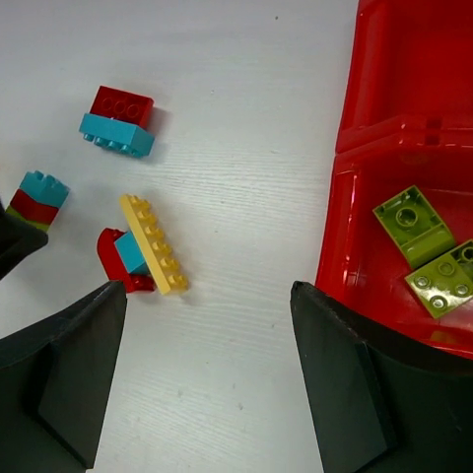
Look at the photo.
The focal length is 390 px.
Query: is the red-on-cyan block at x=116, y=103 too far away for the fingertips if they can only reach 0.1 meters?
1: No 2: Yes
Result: 2: Yes
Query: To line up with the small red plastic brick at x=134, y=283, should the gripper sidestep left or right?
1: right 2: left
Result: 2: left
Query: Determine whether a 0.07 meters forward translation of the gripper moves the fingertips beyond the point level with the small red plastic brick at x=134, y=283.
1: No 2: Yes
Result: 1: No
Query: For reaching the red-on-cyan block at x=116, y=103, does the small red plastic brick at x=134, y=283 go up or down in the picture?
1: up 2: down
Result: 1: up
